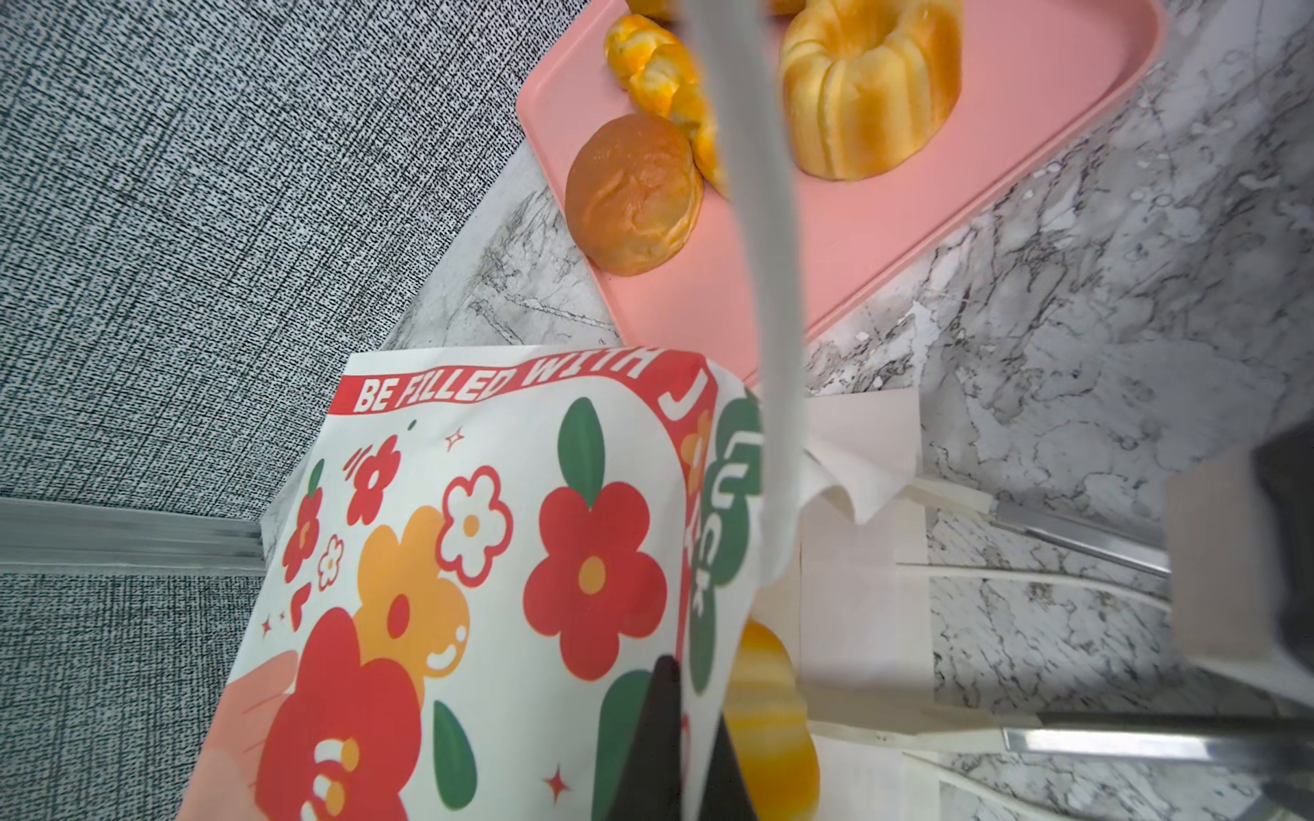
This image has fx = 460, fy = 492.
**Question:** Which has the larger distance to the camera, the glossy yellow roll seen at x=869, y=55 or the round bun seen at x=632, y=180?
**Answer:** the round bun

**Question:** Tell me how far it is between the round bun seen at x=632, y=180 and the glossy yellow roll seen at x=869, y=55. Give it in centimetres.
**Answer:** 12.8 cm

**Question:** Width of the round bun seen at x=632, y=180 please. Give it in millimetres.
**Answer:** 86 mm

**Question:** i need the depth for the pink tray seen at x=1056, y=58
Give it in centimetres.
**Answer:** 21.0 cm

